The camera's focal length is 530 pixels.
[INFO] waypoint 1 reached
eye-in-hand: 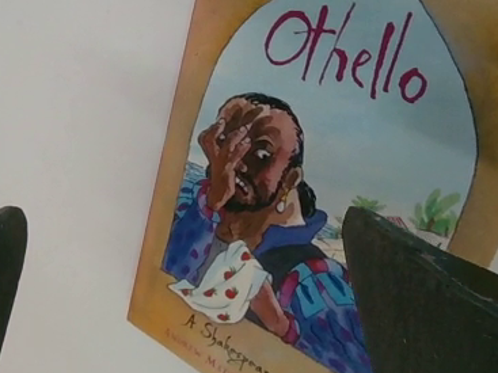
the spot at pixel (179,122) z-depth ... 22 centimeters.
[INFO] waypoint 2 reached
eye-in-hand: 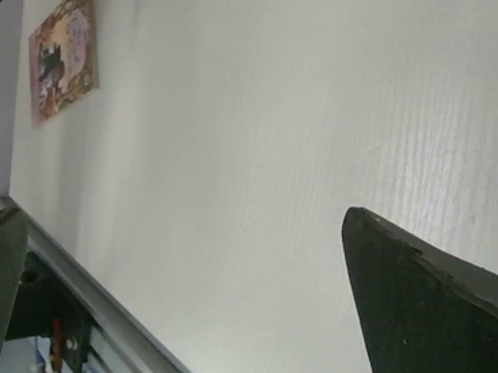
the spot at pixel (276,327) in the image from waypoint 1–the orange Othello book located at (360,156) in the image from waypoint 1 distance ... 8 centimeters.
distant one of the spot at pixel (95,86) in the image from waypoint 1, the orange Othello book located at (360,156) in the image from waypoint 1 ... The spot at pixel (95,86) in the image from waypoint 1.
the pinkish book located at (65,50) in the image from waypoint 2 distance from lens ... 59 centimeters.
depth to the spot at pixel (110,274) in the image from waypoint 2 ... 52 centimeters.
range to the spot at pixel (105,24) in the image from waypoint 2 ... 52 centimeters.
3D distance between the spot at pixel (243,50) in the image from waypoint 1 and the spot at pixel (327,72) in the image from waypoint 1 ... 3 centimeters.
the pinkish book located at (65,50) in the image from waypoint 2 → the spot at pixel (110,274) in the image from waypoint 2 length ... 27 centimeters.
